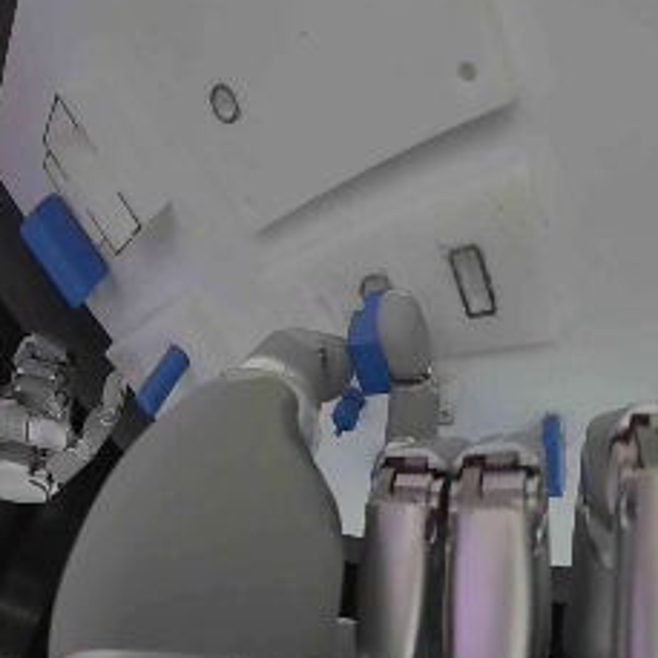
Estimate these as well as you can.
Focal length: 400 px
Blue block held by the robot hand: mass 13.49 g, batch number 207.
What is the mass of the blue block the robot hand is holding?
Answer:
The blue block has a mass of 13.49 g.
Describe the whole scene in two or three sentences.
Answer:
A robot hand reaches in from the bottom and pinches a blue block between its thumb and a finger. Pale sheets or boards with dark outlines of shapes lie on a light surface, with a few more blue pieces around them. Another robot hand is visible at the left edge against a dark background.
how far away is point (127, 260) from the camera in this shot
I need it in millimeters.
Answer:
224 millimetres
Distance of the board at (343, 24) from the lens? I need it in millimeters.
Answer:
96 millimetres
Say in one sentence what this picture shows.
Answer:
A robot hand with grey and metallic fingers holds a blue block above a pale surface with outlined shapes and other blue pieces on it.
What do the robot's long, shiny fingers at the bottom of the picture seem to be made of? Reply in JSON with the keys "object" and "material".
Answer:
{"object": "robot fingers", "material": "metal"}
whats closer to the camera point (136, 372) or point (142, 12)
Answer:
point (142, 12)
